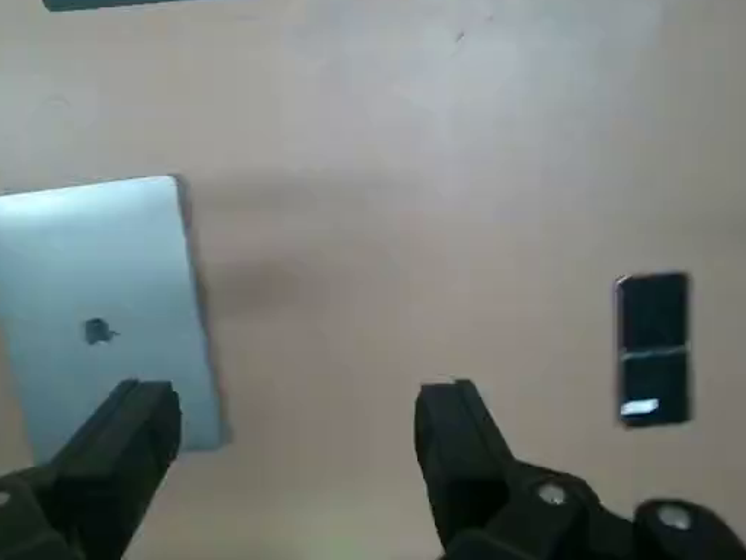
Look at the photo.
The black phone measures 7.6 centimetres across.
